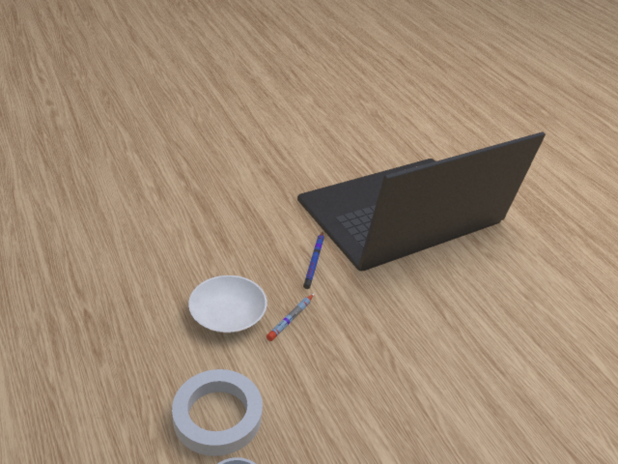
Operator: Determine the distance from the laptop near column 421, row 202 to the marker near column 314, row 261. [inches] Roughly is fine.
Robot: about 8 inches
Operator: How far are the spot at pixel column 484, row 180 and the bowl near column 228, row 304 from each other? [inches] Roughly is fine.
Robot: about 18 inches
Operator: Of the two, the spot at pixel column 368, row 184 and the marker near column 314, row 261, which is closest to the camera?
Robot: the marker near column 314, row 261
